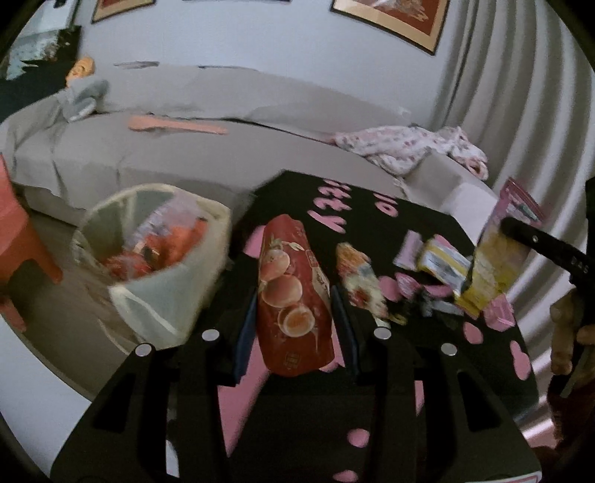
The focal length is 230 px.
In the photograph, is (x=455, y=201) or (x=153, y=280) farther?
(x=455, y=201)

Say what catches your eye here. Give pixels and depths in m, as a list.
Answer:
- pale bag (156, 253): 0.245 m
- red snack bag (294, 297): 0.107 m
- black table (372, 208): 0.498 m

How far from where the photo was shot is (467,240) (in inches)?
19.15

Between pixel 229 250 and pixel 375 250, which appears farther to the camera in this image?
pixel 375 250

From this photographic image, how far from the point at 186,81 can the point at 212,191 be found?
32.19 inches

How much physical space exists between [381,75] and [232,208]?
118.8 cm

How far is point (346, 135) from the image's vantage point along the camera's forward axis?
3.279 feet

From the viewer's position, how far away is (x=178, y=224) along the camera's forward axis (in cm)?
27.2

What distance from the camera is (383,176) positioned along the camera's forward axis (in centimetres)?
86.4

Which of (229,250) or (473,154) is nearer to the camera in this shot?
(229,250)

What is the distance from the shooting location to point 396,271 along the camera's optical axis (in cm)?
33.9

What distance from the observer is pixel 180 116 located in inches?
37.74

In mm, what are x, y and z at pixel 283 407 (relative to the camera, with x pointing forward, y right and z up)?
(161, -11, -152)

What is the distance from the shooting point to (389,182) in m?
0.824

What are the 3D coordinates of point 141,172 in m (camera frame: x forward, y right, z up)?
(0.538, -0.452, 0.189)

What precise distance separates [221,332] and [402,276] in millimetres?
292

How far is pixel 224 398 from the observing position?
0.158 meters

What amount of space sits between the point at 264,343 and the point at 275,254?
0.050 meters
